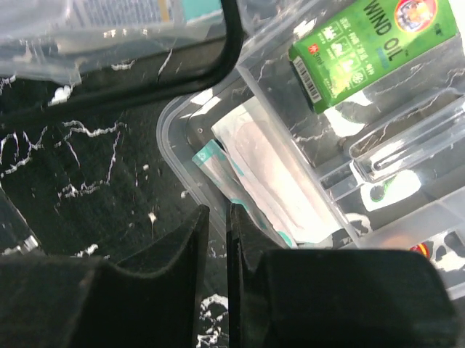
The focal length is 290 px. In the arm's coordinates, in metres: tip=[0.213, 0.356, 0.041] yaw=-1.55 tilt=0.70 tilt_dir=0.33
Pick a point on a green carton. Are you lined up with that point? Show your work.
Green carton: pixel (373, 36)
Spot straight below the gripper: (226, 198)
Error right in the image ≈ 0.067 m
Error up in the image ≈ 0.081 m
Image right, in the arm's axes = (cos(yaw), sin(yaw)) = (cos(-1.55), sin(-1.55)) = (0.021, -1.000)
Image up, in the arm's axes = (-sin(yaw), cos(yaw)) = (1.000, 0.021)
Move = error right × image right + error up × image up = 0.067 × (0.021, -1.000) + 0.081 × (1.000, 0.021) = (0.082, -0.065) m
Target = tip + move = (0.213, 0.356) + (0.082, -0.065) = (0.295, 0.291) m
Distance to move = √(0.082² + (-0.065)²) = 0.105 m
Lined up (within 0.02 m)? 0.105 ≥ 0.02, so no
